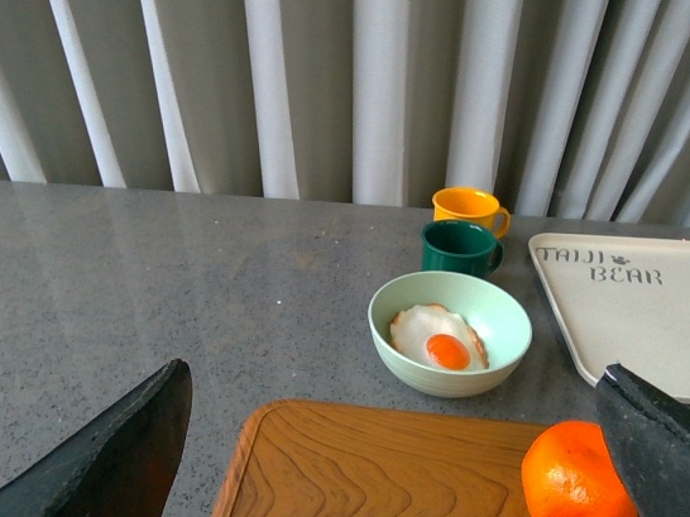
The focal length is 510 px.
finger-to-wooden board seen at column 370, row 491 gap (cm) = 24.4
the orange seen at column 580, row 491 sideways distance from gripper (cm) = 11.6 to the right
